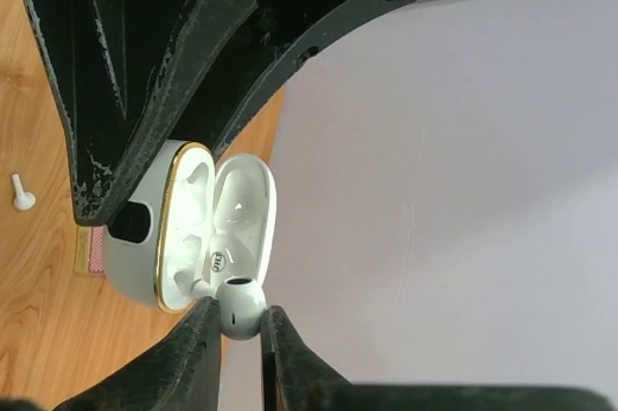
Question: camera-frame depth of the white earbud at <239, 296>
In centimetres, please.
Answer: 14.2 centimetres

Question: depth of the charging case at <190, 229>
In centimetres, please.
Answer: 15.7 centimetres

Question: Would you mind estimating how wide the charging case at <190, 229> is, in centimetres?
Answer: 4.8 centimetres

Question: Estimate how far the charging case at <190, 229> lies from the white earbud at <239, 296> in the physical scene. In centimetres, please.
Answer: 2.9 centimetres

